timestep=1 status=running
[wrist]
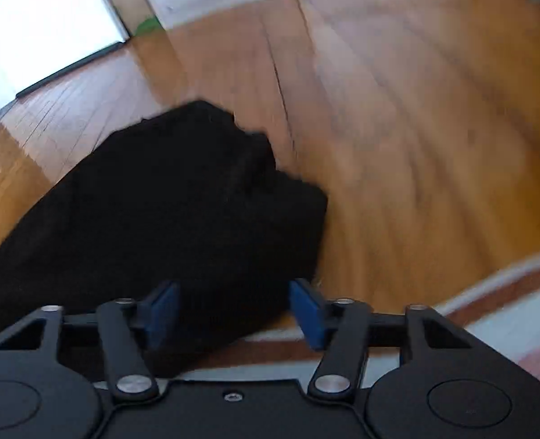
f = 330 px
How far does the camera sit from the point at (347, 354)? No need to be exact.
7 centimeters
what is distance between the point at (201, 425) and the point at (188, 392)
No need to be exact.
1 centimeter
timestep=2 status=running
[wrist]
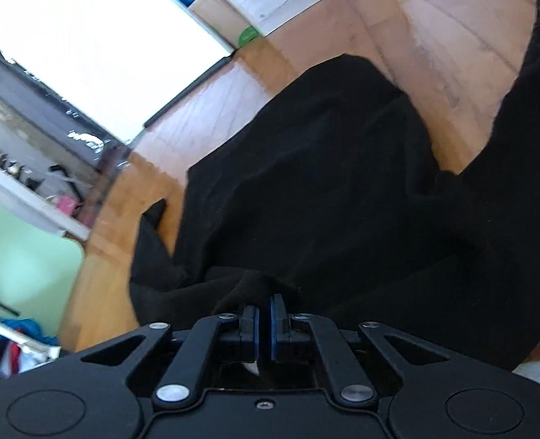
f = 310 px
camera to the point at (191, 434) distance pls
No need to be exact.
4 centimeters
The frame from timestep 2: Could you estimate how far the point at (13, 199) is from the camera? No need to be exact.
98 centimeters
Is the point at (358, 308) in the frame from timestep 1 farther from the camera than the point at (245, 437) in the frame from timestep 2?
yes
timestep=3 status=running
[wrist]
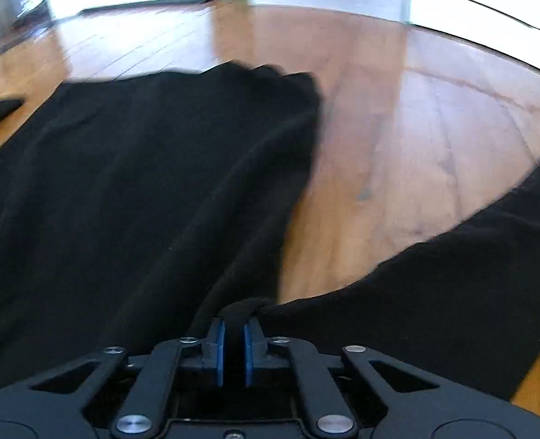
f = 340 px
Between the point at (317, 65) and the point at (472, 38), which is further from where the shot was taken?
the point at (472, 38)
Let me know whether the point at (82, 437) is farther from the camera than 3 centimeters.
yes
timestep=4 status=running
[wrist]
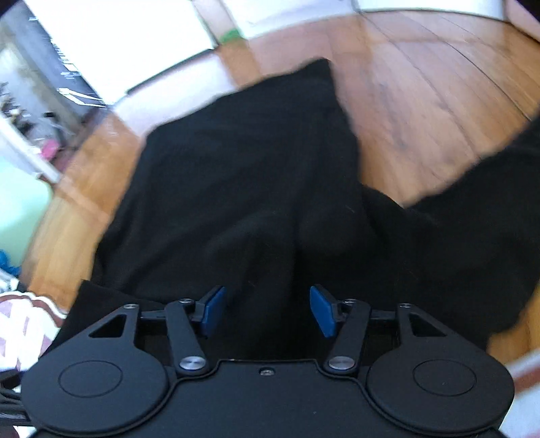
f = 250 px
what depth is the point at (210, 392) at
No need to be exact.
5 centimeters
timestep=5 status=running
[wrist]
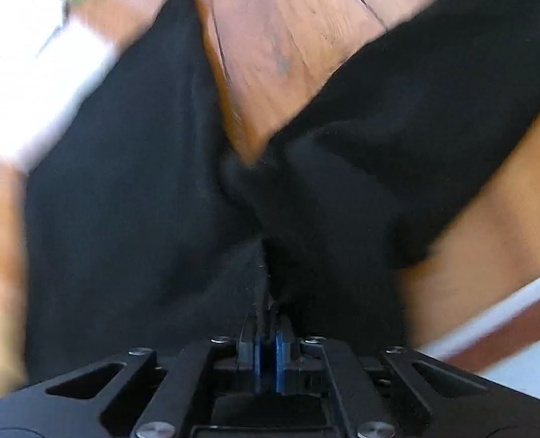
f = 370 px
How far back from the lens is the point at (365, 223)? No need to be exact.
17 centimeters
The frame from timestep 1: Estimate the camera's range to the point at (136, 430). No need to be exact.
4 centimeters
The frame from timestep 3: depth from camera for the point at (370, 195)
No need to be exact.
28 centimeters
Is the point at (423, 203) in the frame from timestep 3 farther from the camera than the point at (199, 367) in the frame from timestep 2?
yes
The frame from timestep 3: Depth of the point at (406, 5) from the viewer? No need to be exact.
79 centimeters
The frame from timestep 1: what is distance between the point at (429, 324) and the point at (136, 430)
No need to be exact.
8 centimeters
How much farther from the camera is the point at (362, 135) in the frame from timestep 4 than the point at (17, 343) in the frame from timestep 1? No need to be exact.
19 centimeters
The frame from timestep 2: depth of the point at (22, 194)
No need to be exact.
101 centimeters
